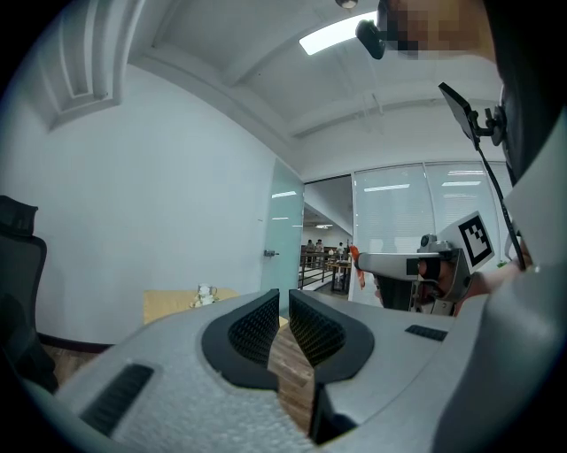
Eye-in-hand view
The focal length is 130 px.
1. Is it the point at (293, 138) or the point at (369, 284) that's closer to the camera?
The point at (369, 284).
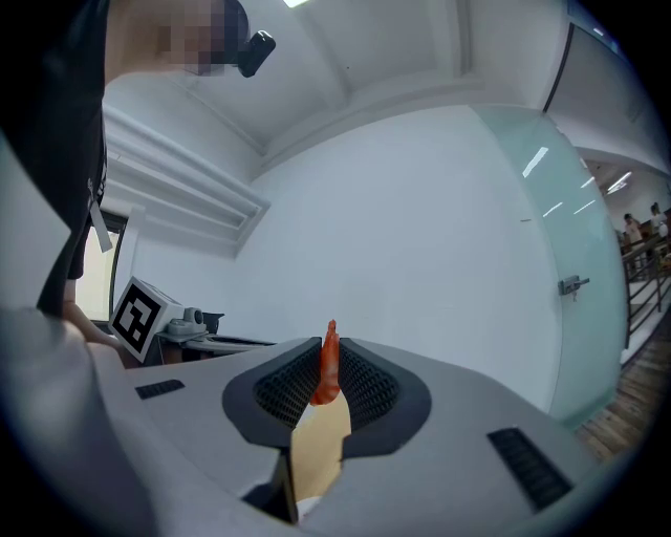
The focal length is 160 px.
2. Is it the point at (413, 238) or the point at (224, 319) that's closer to the camera?
The point at (413, 238).
